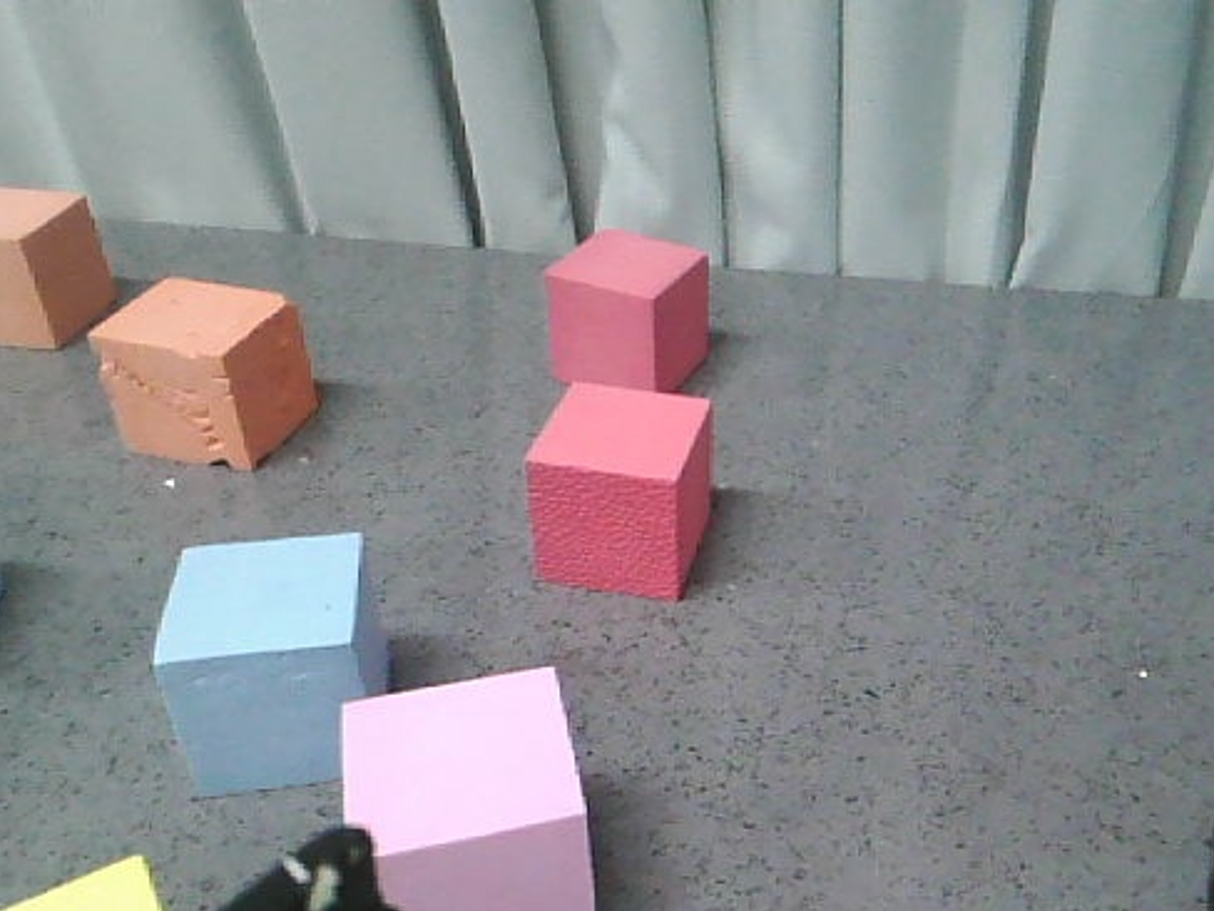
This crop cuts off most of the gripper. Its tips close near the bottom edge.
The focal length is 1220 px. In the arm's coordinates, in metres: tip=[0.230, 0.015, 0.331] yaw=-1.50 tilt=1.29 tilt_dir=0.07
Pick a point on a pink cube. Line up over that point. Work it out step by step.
Pink cube: pixel (461, 777)
Going straight down, the gripper lands: below the picture
Error right in the picture ≈ -0.093 m
Error up in the picture ≈ 0.165 m
Picture right, in the arm's axes = (cos(yaw), sin(yaw)) = (cos(-1.50), sin(-1.50)) = (0.071, -0.997)
Picture up, in the arm's axes = (-sin(yaw), cos(yaw)) = (0.997, 0.071)
Move = error right · picture right + error up · picture up = -0.093 · (0.071, -0.997) + 0.165 · (0.997, 0.071) = (0.158, 0.104) m
New position = tip + move = (0.230, 0.015) + (0.158, 0.104) = (0.388, 0.119) m
Distance to move = √(0.158² + 0.104²) = 0.189 m
Lined up before the move (within 0.02 m)? 0.189 ≥ 0.02, so no
